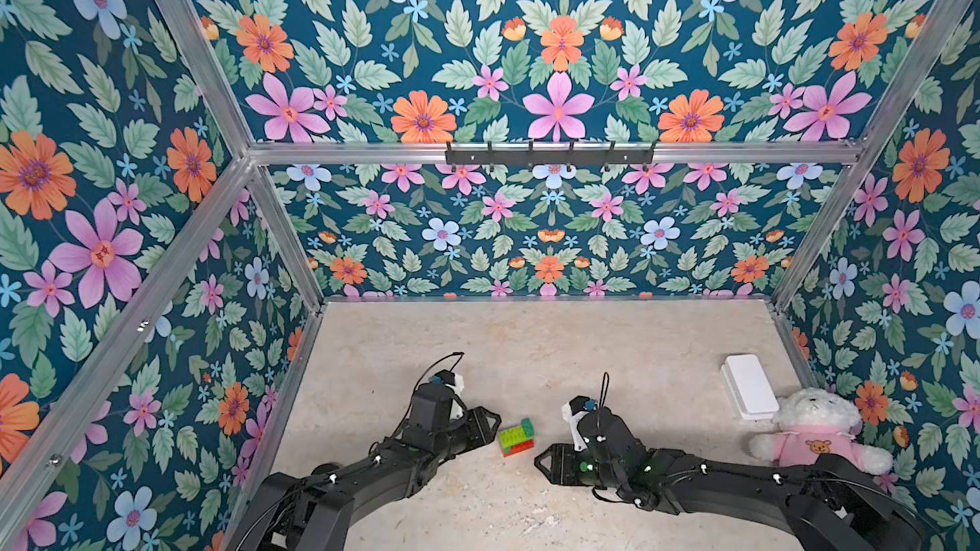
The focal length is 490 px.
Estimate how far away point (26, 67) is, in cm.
55.8
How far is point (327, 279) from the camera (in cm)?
121.8
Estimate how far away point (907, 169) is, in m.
0.871
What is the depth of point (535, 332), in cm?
115.5
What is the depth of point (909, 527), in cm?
47.1
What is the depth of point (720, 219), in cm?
109.3
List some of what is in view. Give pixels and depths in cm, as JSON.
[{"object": "black hook rail", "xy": [491, 157], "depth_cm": 94.4}, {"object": "white plastic box", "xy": [746, 377], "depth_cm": 101.7}]
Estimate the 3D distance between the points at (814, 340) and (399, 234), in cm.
99.3
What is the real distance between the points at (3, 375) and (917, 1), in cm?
134.4
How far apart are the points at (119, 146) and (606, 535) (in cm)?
95.5
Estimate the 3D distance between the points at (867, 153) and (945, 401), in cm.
48.1
